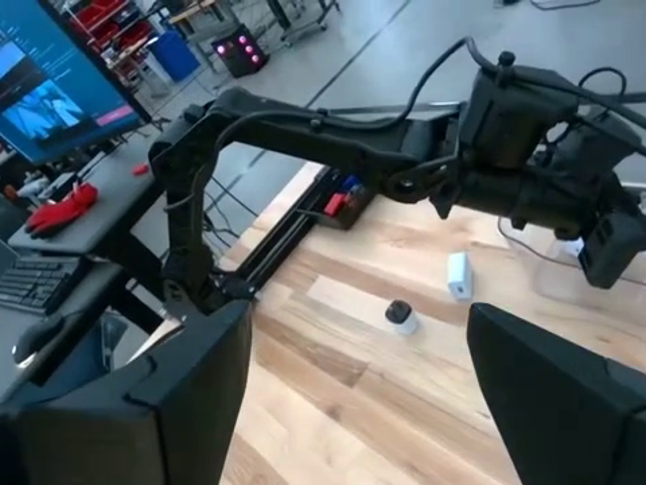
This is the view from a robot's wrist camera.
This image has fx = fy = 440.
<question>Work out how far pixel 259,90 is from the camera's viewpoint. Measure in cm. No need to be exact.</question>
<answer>467 cm.</answer>
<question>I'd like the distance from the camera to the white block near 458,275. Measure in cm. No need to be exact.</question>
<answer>55 cm.</answer>
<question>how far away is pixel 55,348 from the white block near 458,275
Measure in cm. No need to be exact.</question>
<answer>85 cm.</answer>
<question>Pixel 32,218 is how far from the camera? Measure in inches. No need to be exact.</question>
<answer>46 in.</answer>
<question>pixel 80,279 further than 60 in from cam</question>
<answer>No.</answer>
